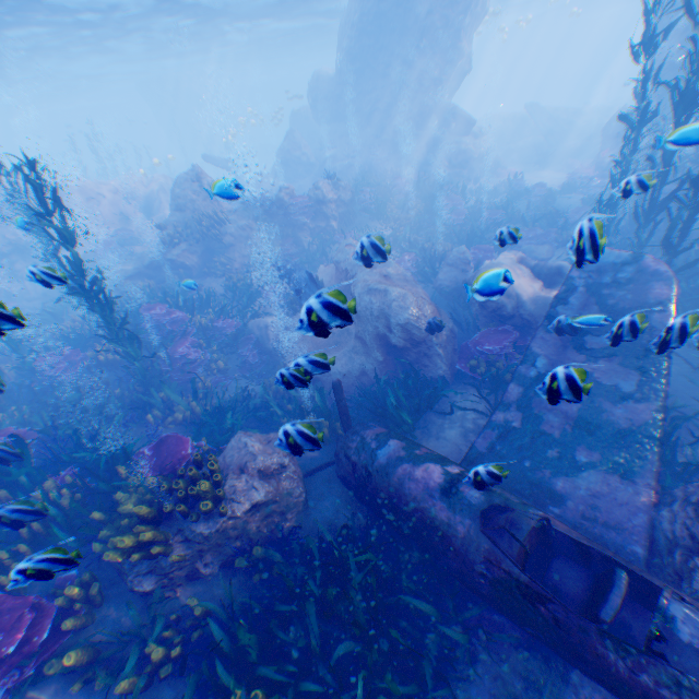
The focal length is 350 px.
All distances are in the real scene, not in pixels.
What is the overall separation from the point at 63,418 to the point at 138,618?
537cm

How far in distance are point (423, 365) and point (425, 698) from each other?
20.5 ft

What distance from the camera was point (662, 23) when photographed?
16.2 metres

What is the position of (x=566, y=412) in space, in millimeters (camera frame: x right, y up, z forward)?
(3875, -1122, 6246)

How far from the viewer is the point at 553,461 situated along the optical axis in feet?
19.2

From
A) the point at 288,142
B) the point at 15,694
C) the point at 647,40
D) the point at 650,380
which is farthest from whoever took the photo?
the point at 288,142

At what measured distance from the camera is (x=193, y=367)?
11.0m

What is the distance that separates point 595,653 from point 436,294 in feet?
35.9

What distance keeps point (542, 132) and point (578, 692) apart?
123 feet

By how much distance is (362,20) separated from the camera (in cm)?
2252

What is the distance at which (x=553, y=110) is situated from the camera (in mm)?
33156

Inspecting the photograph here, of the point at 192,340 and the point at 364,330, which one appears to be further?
the point at 192,340

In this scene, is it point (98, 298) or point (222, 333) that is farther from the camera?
point (222, 333)

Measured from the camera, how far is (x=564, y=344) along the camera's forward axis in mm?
6953

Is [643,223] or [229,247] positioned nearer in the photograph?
[643,223]

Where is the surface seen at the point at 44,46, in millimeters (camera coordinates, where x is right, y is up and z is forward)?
(-22491, 22330, 25750)

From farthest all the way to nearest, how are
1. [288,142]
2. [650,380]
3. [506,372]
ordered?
[288,142]
[506,372]
[650,380]

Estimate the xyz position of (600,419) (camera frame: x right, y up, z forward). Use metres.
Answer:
(4.25, -1.19, 5.92)

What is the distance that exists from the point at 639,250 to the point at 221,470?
38.7 ft

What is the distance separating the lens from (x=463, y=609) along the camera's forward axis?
4.89 metres

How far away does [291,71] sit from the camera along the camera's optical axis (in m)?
66.7

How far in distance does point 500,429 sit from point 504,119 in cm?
3768

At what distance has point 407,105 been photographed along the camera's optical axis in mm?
23734
